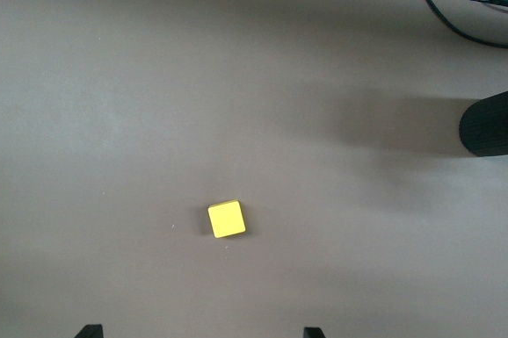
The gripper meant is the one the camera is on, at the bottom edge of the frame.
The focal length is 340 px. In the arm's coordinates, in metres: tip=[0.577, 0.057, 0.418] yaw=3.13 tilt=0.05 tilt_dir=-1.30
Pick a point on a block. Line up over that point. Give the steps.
Block: pixel (227, 219)
Going straight down, the gripper lands at: (223, 234)
Error right in the picture ~ 0.006 m
Error up in the picture ~ 0.023 m
Picture right, in the arm's axes = (cos(yaw), sin(yaw)) = (cos(3.13), sin(3.13)) = (-1.000, 0.012)
Picture up, in the arm's axes = (-sin(yaw), cos(yaw)) = (-0.012, -1.000)
Move = error right * picture right + error up * picture up = 0.006 * (-1.000, 0.012) + 0.023 * (-0.012, -1.000) = (-0.006, -0.023) m
Target = tip + move = (0.577, 0.057) + (-0.006, -0.023) = (0.571, 0.034) m
Length of the move = sqrt((-0.006)**2 + (-0.023)**2) = 0.024 m
Lined up before moving (within 0.02 m)? 0.024 >= 0.02, so no
